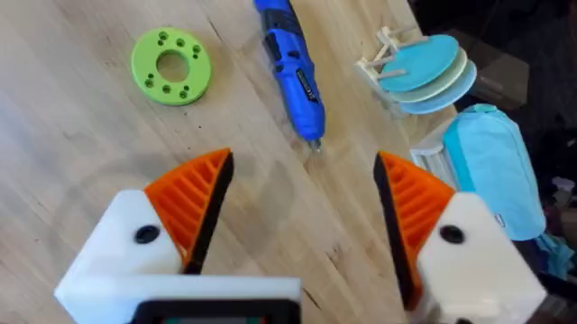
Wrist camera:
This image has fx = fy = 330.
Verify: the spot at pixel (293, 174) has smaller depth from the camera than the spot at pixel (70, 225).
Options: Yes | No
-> No
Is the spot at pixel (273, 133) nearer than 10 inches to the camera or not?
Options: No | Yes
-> No
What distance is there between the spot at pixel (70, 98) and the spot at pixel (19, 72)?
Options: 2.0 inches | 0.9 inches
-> 2.0 inches
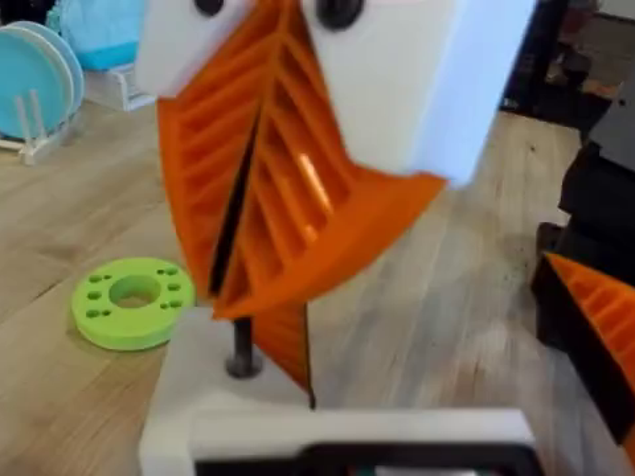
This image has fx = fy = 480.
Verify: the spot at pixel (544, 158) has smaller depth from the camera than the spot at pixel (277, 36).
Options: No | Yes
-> No
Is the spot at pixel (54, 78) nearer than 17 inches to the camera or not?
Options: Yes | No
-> No
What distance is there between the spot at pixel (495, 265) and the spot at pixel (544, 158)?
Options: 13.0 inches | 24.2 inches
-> 13.0 inches
